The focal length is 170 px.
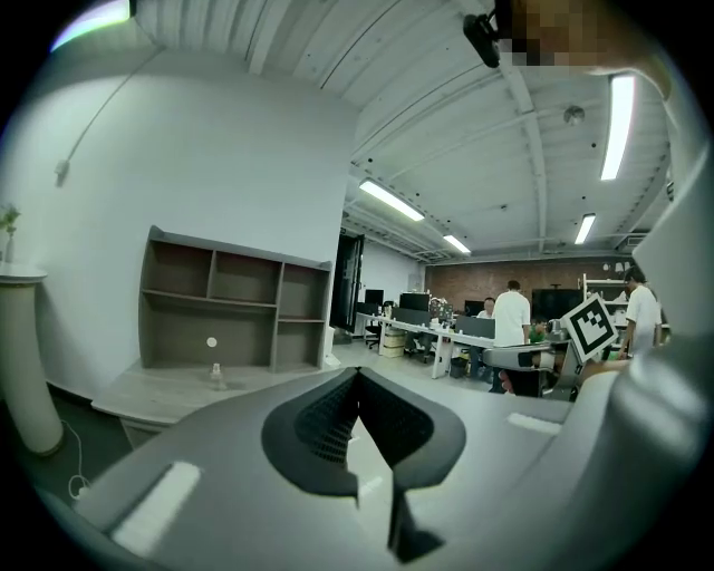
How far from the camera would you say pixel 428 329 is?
7.905 feet

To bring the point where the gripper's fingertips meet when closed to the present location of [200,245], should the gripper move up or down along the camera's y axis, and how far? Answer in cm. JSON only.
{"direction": "up", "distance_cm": 22.6}

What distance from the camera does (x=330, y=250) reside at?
3.387ft

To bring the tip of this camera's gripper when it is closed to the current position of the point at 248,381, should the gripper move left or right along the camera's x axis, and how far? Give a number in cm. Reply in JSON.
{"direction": "left", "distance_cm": 46.6}

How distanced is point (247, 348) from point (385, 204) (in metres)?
3.052

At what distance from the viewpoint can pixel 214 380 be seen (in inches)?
18.59

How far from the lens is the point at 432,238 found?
13.357 ft

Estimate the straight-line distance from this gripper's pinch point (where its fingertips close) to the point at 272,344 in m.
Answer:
0.794

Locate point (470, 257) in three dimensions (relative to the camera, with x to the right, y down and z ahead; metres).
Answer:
(3.412, -0.888, 4.387)

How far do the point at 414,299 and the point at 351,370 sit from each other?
9.576 feet

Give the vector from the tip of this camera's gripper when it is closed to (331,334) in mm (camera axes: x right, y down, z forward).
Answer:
(-224, 389, 1428)

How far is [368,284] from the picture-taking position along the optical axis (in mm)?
4472

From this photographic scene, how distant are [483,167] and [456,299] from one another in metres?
3.858

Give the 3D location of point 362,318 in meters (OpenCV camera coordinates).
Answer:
(0.182, 0.814, 4.292)

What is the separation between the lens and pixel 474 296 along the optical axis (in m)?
4.249

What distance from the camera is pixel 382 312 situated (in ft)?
11.657

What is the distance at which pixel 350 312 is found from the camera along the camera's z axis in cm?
379.1

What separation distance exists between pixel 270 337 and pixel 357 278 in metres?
3.036

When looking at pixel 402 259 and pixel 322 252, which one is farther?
pixel 402 259

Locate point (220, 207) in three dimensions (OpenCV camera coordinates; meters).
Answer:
(-0.668, -0.393, 0.660)

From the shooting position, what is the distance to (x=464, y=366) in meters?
2.258

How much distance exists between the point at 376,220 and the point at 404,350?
2793mm

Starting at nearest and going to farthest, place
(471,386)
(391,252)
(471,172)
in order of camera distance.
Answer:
(471,172), (471,386), (391,252)

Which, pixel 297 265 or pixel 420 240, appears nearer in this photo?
pixel 297 265

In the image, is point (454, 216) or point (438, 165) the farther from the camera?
point (454, 216)

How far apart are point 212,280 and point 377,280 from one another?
4.227 m

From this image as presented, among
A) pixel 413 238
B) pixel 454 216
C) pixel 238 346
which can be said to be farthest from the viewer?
pixel 413 238
